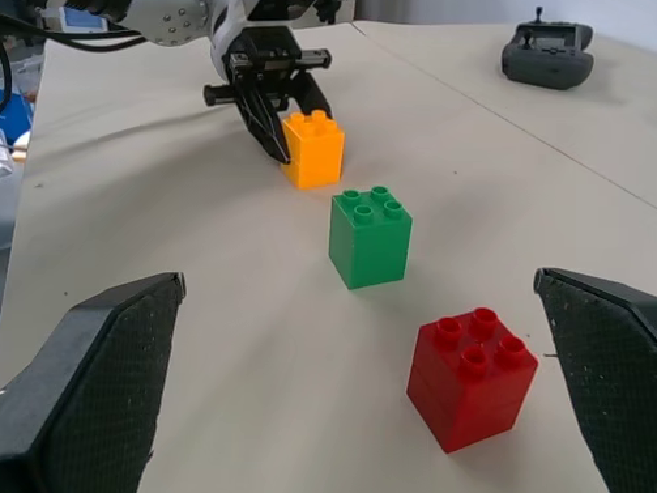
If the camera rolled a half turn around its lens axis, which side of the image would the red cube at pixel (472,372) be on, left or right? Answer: Left
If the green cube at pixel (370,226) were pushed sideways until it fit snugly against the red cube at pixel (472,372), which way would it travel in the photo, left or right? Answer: Right
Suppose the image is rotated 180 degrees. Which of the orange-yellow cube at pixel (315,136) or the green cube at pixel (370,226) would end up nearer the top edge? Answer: The green cube
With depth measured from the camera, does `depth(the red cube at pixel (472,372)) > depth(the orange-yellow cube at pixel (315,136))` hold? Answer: No
